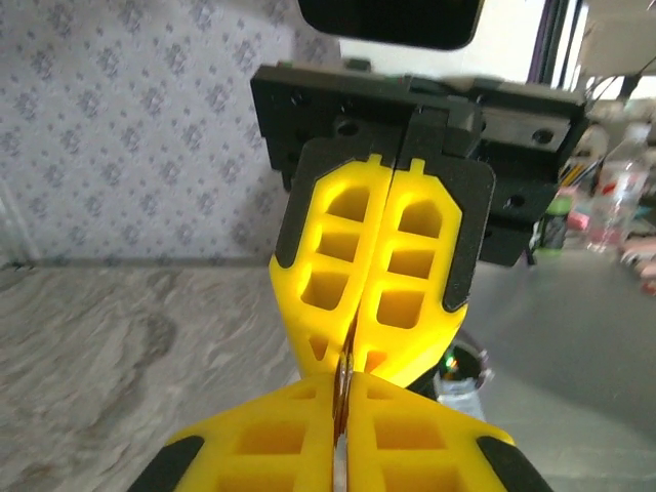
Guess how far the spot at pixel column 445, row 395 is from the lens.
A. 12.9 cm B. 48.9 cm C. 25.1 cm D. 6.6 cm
B. 48.9 cm
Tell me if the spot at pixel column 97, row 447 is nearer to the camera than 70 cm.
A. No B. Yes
B. Yes
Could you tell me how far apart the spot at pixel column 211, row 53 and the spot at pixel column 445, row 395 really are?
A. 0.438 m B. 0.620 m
B. 0.620 m
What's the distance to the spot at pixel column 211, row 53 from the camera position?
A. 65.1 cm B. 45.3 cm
A. 65.1 cm
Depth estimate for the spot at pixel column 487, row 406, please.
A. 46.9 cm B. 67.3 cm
A. 46.9 cm
